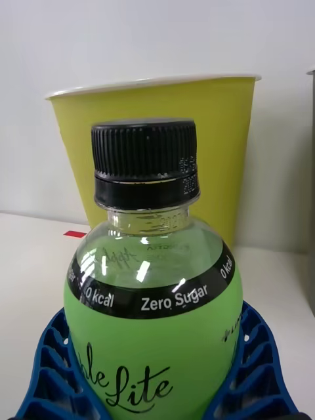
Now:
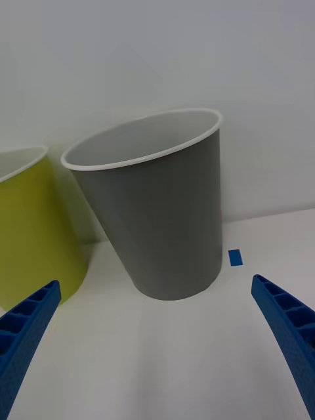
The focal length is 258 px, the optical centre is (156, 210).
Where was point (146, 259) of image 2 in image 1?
out of view
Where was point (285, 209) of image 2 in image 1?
out of view
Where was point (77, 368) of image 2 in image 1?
out of view
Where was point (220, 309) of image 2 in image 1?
out of view
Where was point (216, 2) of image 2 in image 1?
out of view
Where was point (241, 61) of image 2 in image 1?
out of view
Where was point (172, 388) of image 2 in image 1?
out of view
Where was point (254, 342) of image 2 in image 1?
out of view
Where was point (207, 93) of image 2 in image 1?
out of view
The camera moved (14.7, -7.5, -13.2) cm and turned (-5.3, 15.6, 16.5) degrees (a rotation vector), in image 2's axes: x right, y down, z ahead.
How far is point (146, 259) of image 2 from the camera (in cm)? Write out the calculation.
Same point in image 1: out of view, so can't triangulate
Depth by eye ≈ 33.6 cm
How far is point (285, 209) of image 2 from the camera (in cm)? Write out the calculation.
Same point in image 1: out of view, so can't triangulate
Depth by eye ≈ 49.8 cm
